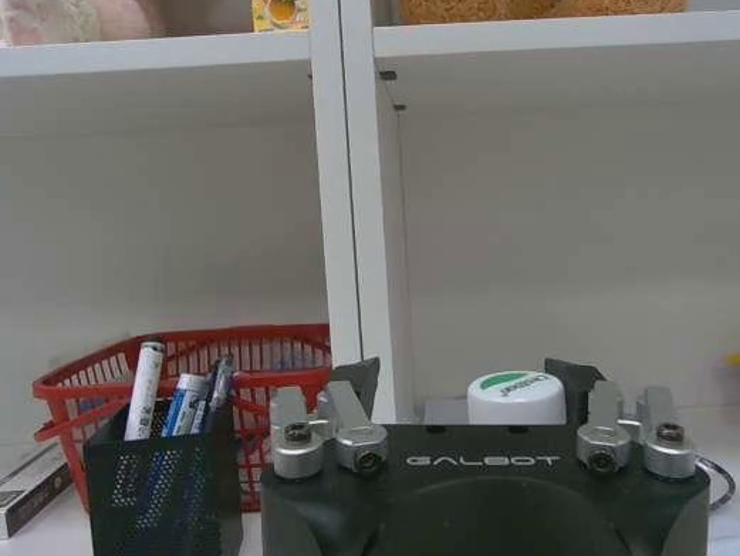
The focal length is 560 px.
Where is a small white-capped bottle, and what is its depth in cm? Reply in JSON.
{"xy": [517, 397], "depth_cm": 17.3}
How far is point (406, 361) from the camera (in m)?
0.478
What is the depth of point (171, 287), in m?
0.577
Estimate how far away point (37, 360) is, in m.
0.583
